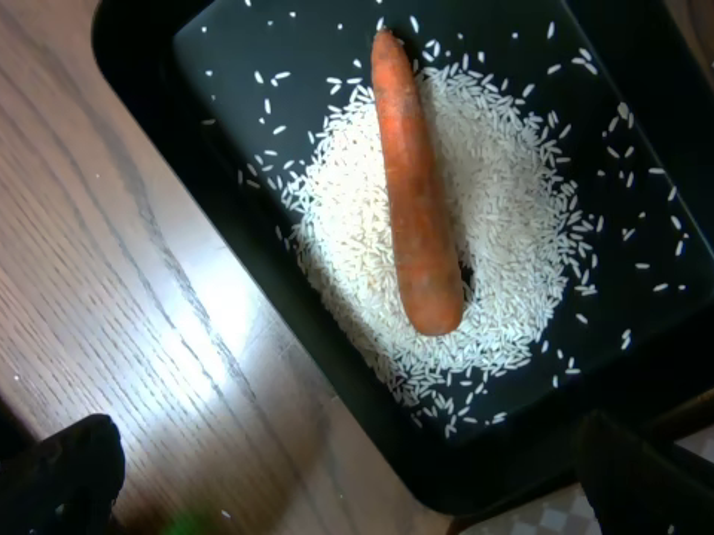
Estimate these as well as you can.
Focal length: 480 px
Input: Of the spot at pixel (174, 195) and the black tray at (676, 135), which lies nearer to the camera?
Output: The black tray at (676, 135)
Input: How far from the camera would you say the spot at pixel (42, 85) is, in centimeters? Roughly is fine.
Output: 23 cm
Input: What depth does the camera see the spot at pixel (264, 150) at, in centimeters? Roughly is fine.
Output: 23 cm
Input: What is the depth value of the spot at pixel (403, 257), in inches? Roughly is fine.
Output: 8 in
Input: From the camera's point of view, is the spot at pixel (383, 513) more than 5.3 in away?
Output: Yes
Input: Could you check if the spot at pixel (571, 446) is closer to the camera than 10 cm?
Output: No
